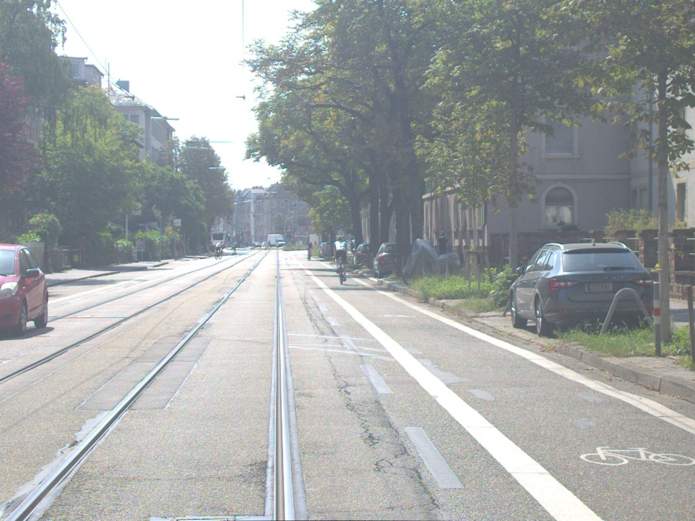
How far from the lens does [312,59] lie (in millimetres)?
55652

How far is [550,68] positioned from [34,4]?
4039 cm

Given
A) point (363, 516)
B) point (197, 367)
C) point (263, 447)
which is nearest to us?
point (363, 516)

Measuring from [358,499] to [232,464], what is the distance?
154 centimetres

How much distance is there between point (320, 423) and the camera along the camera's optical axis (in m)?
12.4

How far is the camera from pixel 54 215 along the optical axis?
75.4 metres

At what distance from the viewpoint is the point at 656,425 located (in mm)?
12610

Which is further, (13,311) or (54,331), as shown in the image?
(54,331)

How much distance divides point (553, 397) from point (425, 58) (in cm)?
3810

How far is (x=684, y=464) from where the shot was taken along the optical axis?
10.4 metres

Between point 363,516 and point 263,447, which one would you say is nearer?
point 363,516

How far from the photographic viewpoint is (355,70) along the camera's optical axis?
50.8 m

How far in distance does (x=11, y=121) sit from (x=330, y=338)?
2695 centimetres

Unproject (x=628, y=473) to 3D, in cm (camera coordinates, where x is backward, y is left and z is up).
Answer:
(-974, -183, -138)

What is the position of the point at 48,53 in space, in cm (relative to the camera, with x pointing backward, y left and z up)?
(-6676, 1344, 925)

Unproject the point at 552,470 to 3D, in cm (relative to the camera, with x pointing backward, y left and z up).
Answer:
(-996, -137, -139)

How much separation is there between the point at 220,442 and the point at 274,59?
149ft

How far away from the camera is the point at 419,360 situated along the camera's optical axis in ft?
62.8

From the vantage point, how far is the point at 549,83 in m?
30.3

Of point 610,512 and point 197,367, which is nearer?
point 610,512

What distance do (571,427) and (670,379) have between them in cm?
359

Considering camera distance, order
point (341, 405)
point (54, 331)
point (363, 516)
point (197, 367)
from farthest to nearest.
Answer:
point (54, 331), point (197, 367), point (341, 405), point (363, 516)

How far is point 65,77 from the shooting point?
210ft
